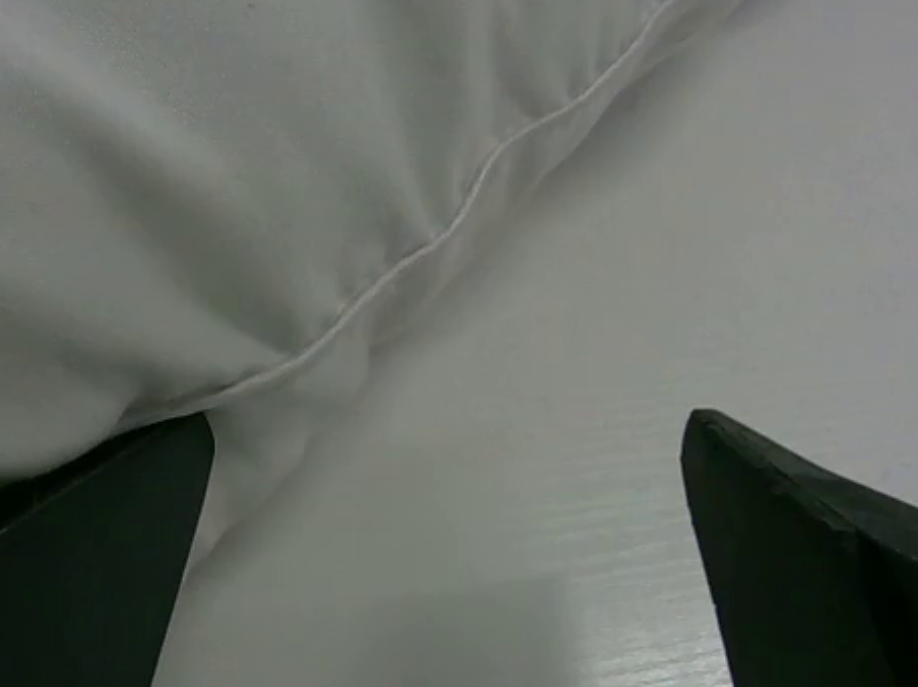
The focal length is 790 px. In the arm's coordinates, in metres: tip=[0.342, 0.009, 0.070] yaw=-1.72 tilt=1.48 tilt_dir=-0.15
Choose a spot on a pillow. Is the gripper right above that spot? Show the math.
Pillow: at (175, 116)
Spot straight below the gripper: (444, 550)
Offset right in the image ≈ -0.035 m
Offset up in the image ≈ 0.014 m
Image right, in the arm's axes = (cos(yaw), sin(yaw)) = (cos(-1.72), sin(-1.72)) = (-0.149, -0.989)
Image up, in the arm's axes = (-sin(yaw), cos(yaw)) = (0.989, -0.149)
Move = offset right × image right + offset up × image up = -0.035 × (-0.149, -0.989) + 0.014 × (0.989, -0.149) = (0.019, 0.033) m
Target = tip + move = (0.342, 0.009) + (0.019, 0.033) = (0.361, 0.042) m
Length of the move = √(0.019² + 0.033²) = 0.038 m
Lined up (within 0.02 m)? 0.038 ≥ 0.02, so no
